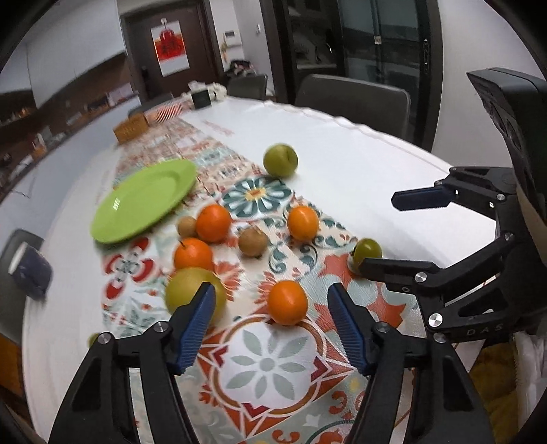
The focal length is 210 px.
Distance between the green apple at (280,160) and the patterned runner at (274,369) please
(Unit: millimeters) Around 241 mm.
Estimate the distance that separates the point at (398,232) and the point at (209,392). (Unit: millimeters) Close to 238 mm.
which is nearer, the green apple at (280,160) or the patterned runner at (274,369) It looks like the patterned runner is nearer.
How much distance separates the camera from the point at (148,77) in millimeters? Its depth is about 1528 mm.
